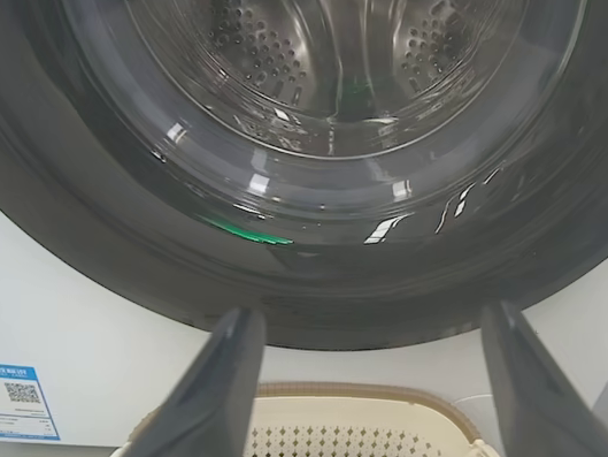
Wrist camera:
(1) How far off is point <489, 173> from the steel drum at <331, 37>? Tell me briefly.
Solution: Close to 5.5 in.
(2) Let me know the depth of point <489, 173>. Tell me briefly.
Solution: Close to 14.7 in.
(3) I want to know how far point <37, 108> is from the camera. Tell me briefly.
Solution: Close to 14.2 in.
